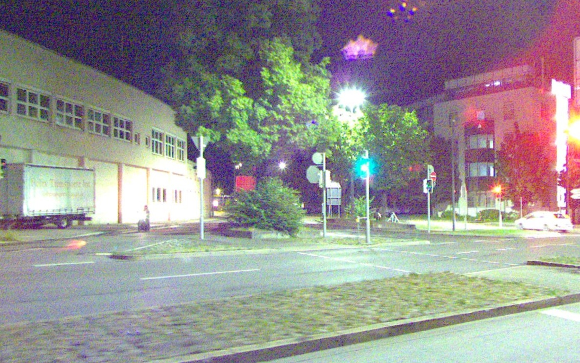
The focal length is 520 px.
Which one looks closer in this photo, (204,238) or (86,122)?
(204,238)

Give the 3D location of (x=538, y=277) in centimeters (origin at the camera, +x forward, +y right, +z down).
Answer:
(1091, 498, 186)

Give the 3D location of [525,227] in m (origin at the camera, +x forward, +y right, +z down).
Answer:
(34.15, 14.75, 2.82)

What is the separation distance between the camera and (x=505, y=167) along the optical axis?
6439cm

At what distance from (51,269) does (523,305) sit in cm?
890

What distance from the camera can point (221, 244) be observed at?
17867 millimetres

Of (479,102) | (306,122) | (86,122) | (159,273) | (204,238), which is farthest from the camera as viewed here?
(479,102)

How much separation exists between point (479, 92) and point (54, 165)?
58.4 metres

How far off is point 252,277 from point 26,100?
28.6 m

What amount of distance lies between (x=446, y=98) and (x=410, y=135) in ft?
126

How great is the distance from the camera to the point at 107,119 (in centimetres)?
4181

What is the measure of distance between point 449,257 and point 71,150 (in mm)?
29888

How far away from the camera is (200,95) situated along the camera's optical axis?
2492cm

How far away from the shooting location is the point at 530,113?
68.0 meters

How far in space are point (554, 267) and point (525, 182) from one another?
2144 inches

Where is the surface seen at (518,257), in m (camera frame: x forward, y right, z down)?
(15.56, 6.53, 2.11)

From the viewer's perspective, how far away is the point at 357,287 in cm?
816

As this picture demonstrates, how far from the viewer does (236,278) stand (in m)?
9.95

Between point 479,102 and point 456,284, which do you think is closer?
point 456,284

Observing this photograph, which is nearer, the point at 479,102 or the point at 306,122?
the point at 306,122

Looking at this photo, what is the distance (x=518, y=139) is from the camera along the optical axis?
64947 millimetres

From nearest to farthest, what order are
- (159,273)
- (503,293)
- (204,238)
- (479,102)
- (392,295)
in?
(392,295) → (503,293) → (159,273) → (204,238) → (479,102)

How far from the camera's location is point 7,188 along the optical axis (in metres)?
28.2
